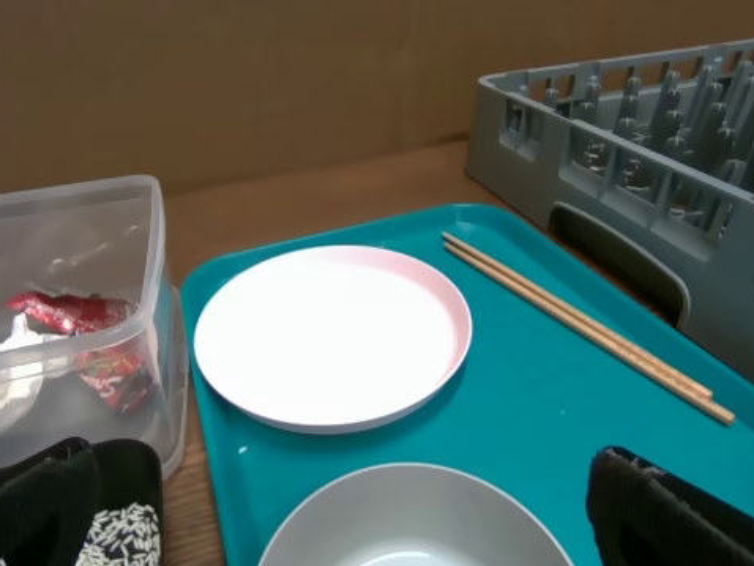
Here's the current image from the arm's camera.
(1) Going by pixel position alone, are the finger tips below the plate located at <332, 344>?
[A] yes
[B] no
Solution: A
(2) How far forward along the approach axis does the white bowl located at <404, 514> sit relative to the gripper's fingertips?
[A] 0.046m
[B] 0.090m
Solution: B
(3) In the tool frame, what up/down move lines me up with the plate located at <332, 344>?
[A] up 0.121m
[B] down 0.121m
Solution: B
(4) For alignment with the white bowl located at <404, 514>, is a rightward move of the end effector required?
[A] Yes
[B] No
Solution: A
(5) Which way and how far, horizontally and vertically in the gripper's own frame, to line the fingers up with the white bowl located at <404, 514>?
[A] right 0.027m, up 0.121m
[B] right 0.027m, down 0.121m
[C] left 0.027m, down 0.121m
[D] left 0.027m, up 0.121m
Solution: B
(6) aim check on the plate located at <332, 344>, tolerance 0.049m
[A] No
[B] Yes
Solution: A
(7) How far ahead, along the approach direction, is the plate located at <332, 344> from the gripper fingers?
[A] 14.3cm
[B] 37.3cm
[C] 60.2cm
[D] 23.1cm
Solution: D
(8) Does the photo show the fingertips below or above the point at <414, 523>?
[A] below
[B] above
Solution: B
